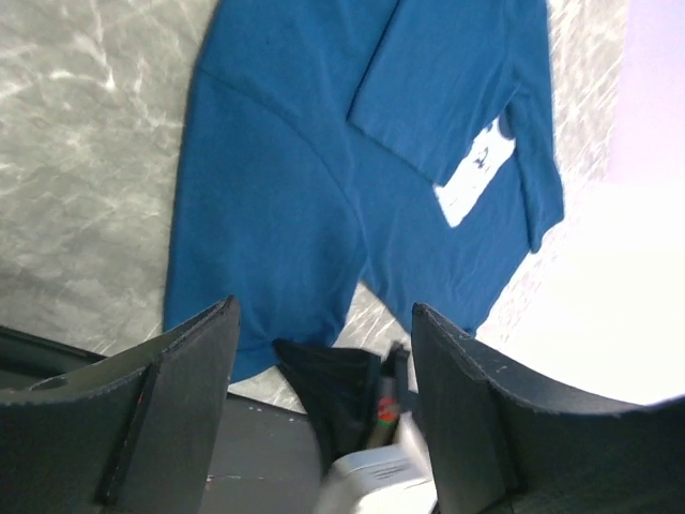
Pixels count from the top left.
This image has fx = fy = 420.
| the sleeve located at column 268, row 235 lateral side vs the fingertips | Left. |
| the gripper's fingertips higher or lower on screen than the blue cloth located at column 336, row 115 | Lower. |
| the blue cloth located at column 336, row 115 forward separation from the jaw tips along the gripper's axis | 172 mm. |
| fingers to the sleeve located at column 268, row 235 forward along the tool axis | 109 mm. |
